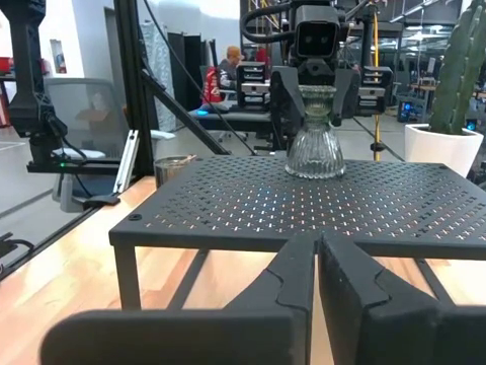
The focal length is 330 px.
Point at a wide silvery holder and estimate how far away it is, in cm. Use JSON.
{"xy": [316, 162], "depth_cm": 34.8}
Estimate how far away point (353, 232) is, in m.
0.238
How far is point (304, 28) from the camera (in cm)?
36.5
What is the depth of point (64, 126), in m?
0.794
